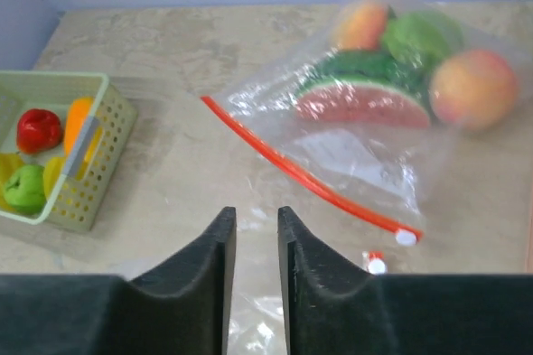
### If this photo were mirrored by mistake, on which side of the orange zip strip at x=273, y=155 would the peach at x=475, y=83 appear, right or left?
Left

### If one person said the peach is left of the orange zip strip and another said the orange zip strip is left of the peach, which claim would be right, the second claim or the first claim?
The second claim

